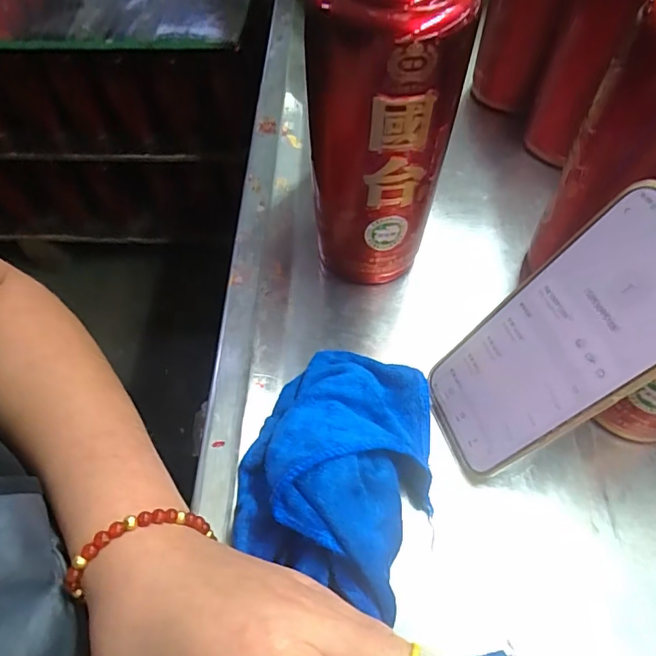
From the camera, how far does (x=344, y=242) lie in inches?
13.73

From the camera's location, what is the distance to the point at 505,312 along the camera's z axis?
10.72 inches

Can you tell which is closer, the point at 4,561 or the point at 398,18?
the point at 4,561

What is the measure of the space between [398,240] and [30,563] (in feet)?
0.866

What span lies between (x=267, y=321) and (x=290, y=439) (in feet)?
0.373

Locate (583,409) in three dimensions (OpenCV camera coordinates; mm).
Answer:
(120, 40, 229)

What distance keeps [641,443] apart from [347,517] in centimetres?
19.5

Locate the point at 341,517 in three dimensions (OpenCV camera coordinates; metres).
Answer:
(0.006, 0.090, 0.224)

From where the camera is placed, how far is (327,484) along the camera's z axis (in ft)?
0.764

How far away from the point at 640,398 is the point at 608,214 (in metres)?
0.104

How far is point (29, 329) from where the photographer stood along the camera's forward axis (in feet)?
0.914

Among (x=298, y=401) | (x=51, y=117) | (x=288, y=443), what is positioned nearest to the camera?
(x=288, y=443)

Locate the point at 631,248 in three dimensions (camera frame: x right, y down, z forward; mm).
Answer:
(132, -33, 221)

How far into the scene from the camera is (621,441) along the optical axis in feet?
0.975

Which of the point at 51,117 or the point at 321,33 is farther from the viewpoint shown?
the point at 51,117

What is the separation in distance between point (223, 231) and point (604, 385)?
1.064 meters

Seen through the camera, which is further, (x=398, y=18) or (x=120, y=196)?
(x=120, y=196)

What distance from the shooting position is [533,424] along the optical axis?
0.248 m

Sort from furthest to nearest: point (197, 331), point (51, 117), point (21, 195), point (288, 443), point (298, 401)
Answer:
1. point (197, 331)
2. point (21, 195)
3. point (51, 117)
4. point (298, 401)
5. point (288, 443)

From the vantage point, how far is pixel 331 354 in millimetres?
319

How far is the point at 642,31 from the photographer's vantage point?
0.257 meters

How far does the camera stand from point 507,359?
10.49 inches

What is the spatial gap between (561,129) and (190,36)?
599mm
